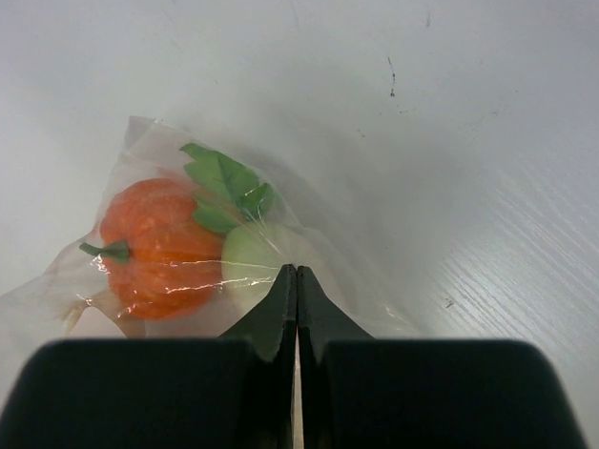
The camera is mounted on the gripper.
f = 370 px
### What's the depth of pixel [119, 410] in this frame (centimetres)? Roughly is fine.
3 cm, roughly.

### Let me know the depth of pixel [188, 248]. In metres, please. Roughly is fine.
The depth is 0.19 m.

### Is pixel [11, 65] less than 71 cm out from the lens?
yep

